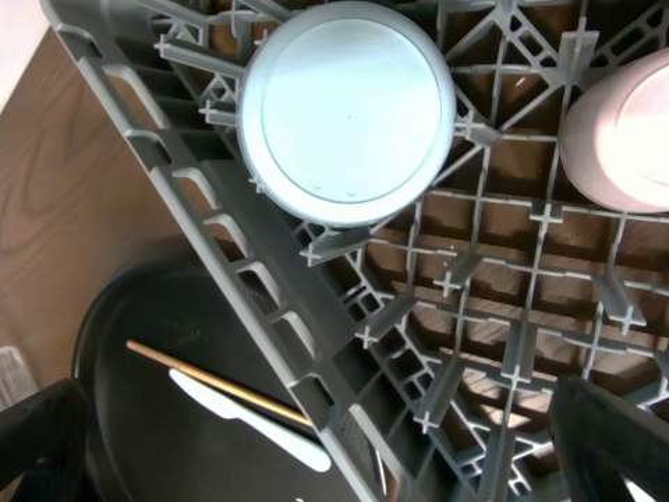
[request] Depth comparison between the point at <356, 48> and the point at <467, 208>: which is farther?
[reply] It's the point at <467, 208>.
[request] Can you tell how far the upturned bowl @ <346, 103> is from the camera? (Unit: cm)
[reply] The depth is 20.0 cm.
[request] Tell me the distance from the viewpoint to the point at <416, 460>. (Unit: cm)
[reply] The point at <416, 460> sits about 29.9 cm away.
[request] What depth does the camera see the point at <339, 246> at? (Unit: cm)
[reply] Roughly 27.1 cm.
